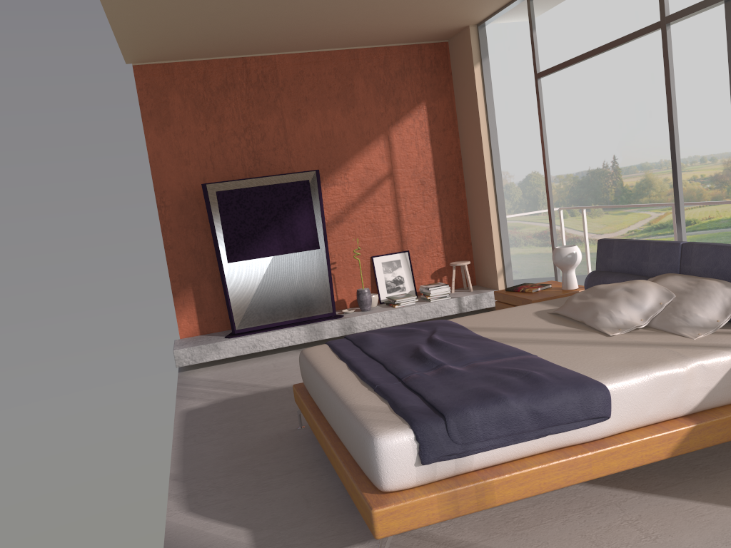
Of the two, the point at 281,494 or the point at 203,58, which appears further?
the point at 203,58

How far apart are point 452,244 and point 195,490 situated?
4717mm

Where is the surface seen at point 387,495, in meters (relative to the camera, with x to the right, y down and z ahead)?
(0.09, 0.89, 2.54)

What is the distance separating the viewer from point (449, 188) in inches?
294

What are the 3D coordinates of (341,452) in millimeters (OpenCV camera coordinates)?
(-115, 856, 3031)

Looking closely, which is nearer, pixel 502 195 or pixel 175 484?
pixel 175 484

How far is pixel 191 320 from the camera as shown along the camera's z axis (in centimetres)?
680

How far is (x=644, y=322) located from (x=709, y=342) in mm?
434

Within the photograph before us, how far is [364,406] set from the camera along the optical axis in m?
2.86

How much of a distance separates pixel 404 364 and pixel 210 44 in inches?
168

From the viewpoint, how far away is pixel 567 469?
2.66 meters

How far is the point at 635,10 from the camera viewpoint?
2096 centimetres

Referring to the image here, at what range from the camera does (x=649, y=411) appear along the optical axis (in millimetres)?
2816

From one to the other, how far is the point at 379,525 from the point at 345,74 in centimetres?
559

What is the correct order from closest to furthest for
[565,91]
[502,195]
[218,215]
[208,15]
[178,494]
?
[178,494] → [208,15] → [218,215] → [502,195] → [565,91]

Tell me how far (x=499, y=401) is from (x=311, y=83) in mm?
5187

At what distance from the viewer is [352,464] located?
2884 mm

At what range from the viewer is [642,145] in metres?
21.5

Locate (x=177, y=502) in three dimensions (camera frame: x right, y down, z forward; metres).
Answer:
(-1.02, 1.24, 3.44)

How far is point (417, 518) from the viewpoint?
8.17 ft

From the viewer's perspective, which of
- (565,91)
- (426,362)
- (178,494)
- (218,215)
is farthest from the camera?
(565,91)

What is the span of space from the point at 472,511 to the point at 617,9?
22.5 metres

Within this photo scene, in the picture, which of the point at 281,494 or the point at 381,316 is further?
the point at 381,316
